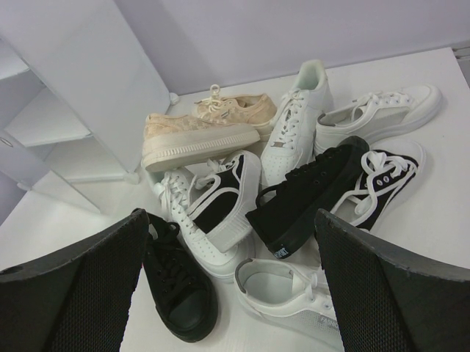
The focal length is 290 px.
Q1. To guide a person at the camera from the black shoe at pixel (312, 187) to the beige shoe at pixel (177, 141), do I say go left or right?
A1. left

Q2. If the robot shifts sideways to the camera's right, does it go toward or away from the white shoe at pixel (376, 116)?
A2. toward

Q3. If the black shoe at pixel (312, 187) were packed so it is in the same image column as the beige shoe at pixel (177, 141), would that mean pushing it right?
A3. no

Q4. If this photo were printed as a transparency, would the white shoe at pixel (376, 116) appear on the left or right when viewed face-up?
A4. right

